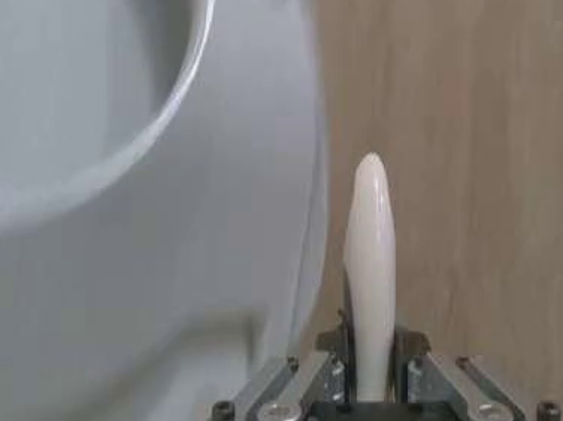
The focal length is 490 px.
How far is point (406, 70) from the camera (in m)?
0.527
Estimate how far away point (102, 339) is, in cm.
18.5
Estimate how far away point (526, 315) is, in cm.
45.1
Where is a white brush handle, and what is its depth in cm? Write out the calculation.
Position in the image: (369, 239)
Opposite edges: (347, 277), (394, 277)
Size in the image = 394 − 347 = 47 px
Physical size ≈ 1.7 cm
Distance from the camera = focal length × physical size / size in the image = 490 × 1.7 / 47 = 17.7 cm
